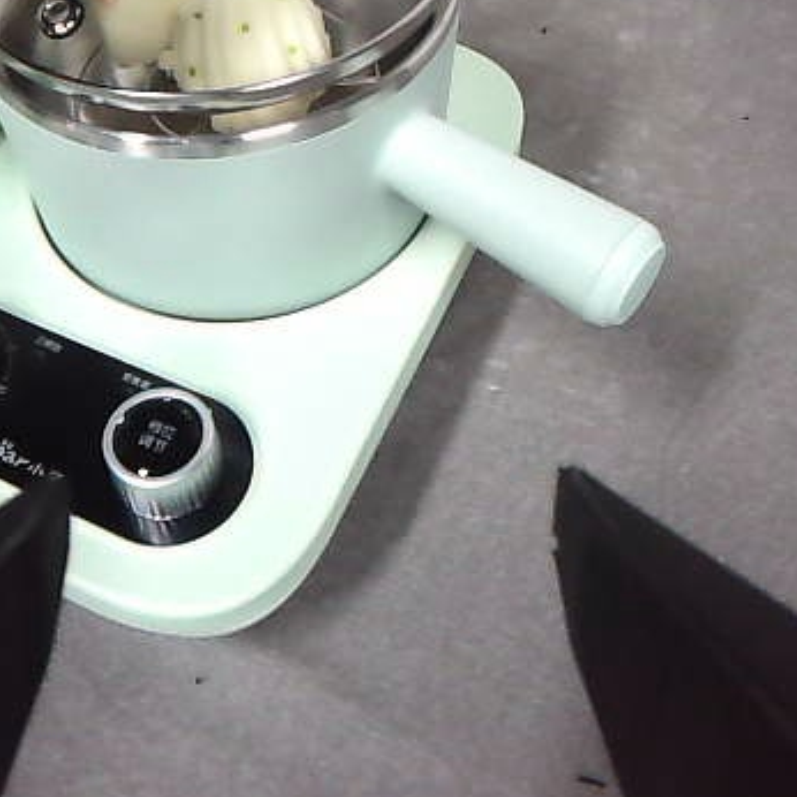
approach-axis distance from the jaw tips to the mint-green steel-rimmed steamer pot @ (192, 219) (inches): 7
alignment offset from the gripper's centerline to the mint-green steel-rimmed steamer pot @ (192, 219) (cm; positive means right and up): -3, -3
